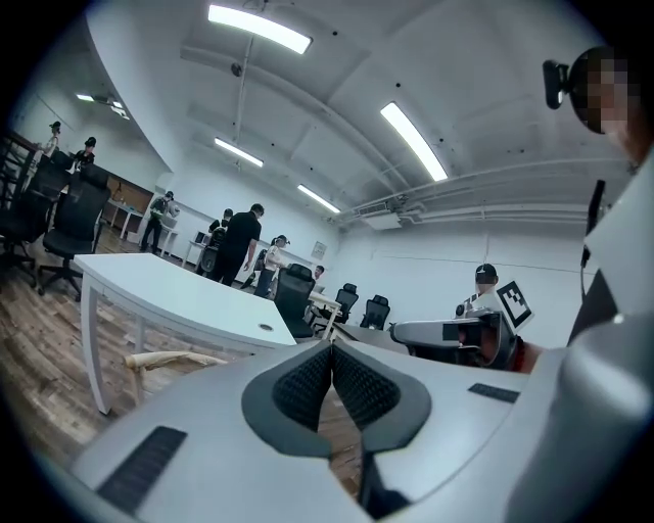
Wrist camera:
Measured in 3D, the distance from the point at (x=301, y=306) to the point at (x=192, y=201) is 3.9 m.
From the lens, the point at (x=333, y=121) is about 1.9 m away.
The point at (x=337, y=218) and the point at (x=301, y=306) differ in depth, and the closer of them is the point at (x=301, y=306).
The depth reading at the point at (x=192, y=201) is 3.0 m.
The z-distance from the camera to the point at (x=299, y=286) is 2.0 m.
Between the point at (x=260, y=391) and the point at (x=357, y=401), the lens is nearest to the point at (x=260, y=391).
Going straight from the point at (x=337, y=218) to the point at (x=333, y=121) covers 2.8 m.
